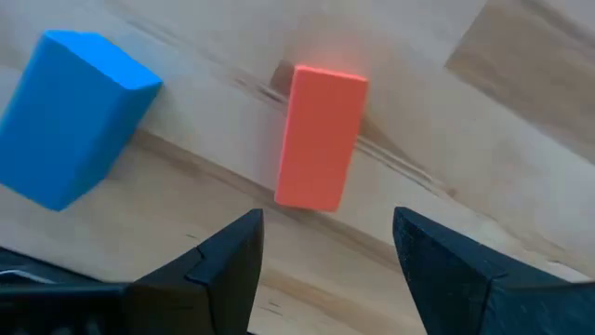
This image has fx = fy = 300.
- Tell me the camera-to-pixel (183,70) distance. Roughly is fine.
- 13 centimetres.
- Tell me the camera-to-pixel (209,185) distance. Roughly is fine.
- 15 centimetres.
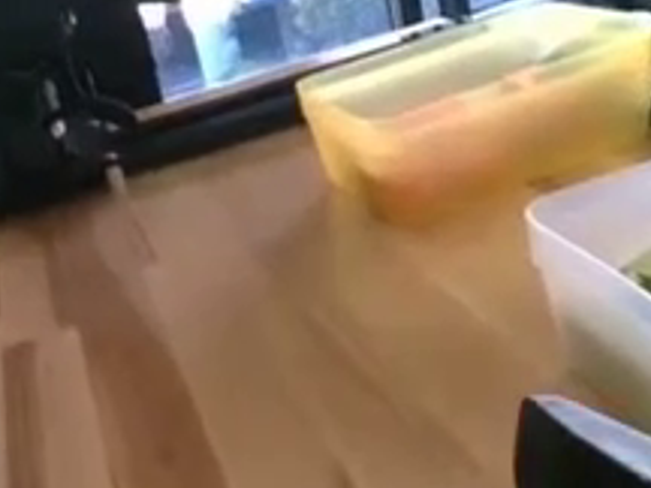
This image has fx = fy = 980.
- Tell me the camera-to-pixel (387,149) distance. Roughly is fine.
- 55 centimetres.
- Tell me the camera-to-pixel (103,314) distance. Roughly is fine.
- 54 centimetres.
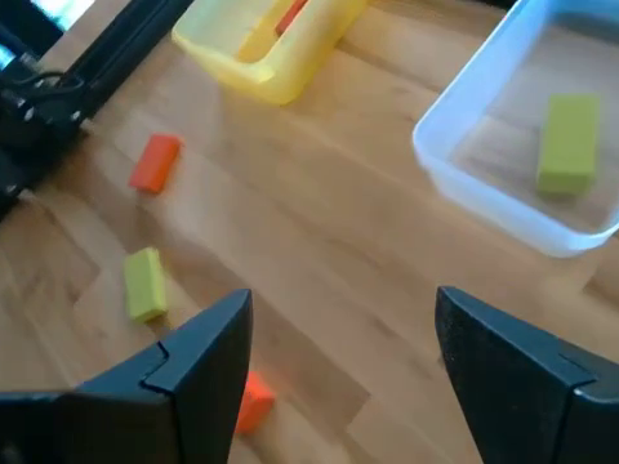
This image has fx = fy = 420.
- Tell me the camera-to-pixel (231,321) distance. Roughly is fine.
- 8 centimetres.
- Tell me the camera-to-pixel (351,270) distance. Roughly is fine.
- 32 centimetres.
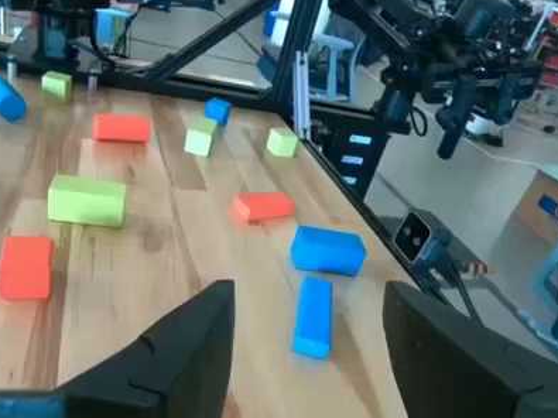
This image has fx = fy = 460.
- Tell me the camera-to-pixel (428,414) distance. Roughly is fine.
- 8 centimetres.
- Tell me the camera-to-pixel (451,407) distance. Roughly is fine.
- 8 centimetres.
